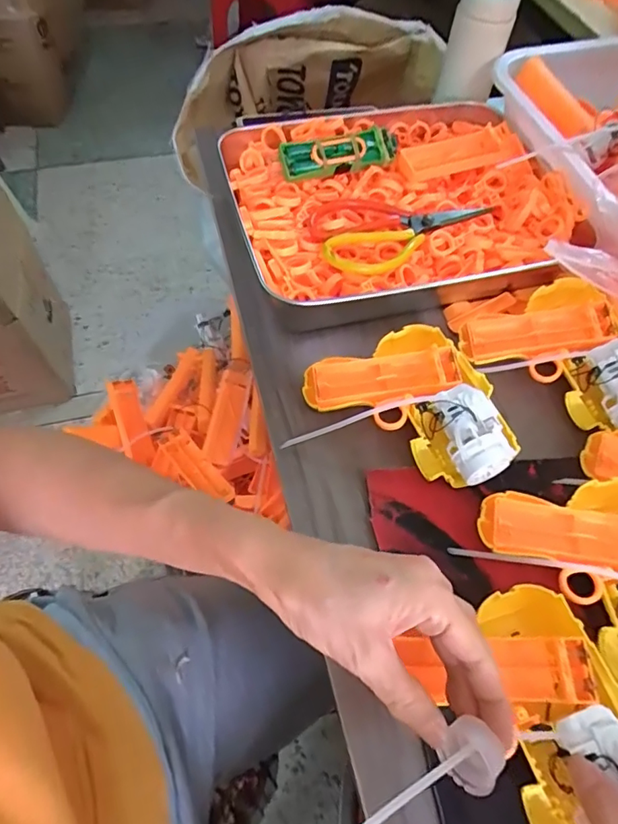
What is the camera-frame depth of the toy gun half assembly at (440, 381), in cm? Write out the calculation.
Edge pixels: (304, 373), (520, 449)
Actual span parallel to the image plane ≈ 16.8 cm
Span in the image = √((520 - 304)² + (449 - 373)²) = 229 px
Focal length ≈ 510 px
Depth = focal length × actual span / span in the image = 510 × 16.8 / 229 = 37.4 cm
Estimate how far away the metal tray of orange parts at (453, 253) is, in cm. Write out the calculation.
Edge pixels: (243, 226), (566, 184)
Actual span parallel to the image plane ≈ 30.0 cm
Span in the image = √((566 - 243)² + (226 - 184)²) = 326 px
Depth = focal length × actual span / span in the image = 510 × 30.0 / 326 = 46.9 cm
